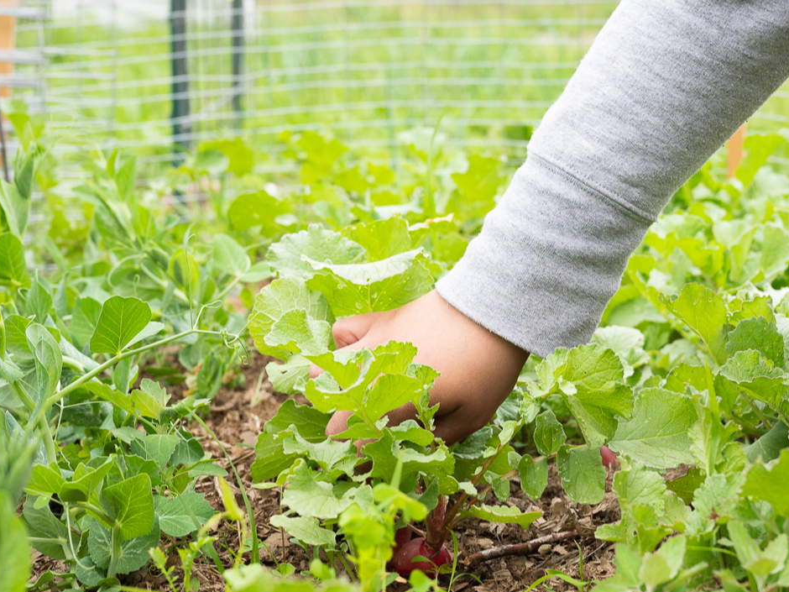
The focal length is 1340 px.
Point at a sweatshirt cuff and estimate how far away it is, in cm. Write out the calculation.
Location: (546, 259)
Opposite edges: (478, 325), (611, 197)
Apparent size = √((611 - 478)² + (325 - 197)²) = 185 px
Physical size ≈ 8.5 cm
Depth = focal length × physical size / apparent size = 1340 × 8.5 / 185 = 61.6 cm
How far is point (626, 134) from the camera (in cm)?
61.7
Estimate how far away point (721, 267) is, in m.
0.931
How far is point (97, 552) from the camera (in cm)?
61.4
